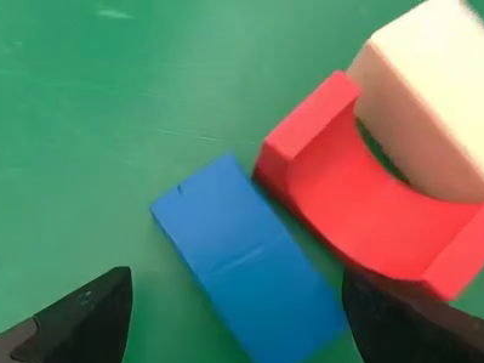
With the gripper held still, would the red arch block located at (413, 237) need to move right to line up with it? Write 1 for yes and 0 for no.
0
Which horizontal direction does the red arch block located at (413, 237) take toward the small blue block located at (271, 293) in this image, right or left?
left
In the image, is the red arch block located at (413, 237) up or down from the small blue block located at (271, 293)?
up
